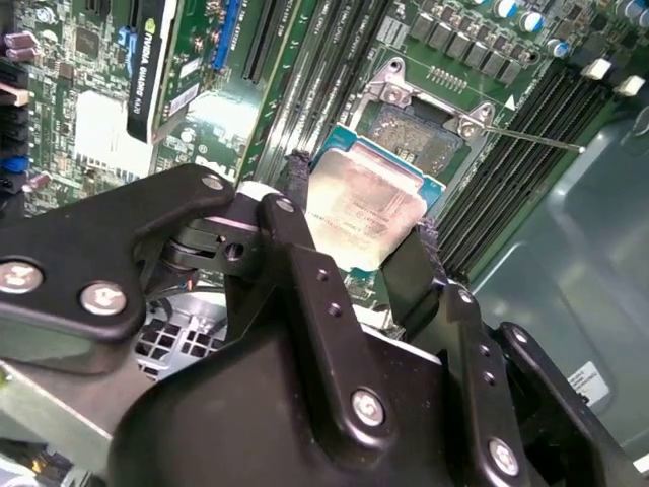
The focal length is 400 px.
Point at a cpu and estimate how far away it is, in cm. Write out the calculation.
Pixel: (355, 230)
Edge pixels: (309, 176), (407, 234)
Span in pixels = √((407 − 309)² + (234 − 176)²) = 114 px
Actual span ≈ 4.2 cm
Distance = focal length × actual span / span in pixels = 400 × 4.2 / 114 = 14.7 cm
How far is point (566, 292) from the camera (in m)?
0.20
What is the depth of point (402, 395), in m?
0.08
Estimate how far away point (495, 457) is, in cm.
6.6
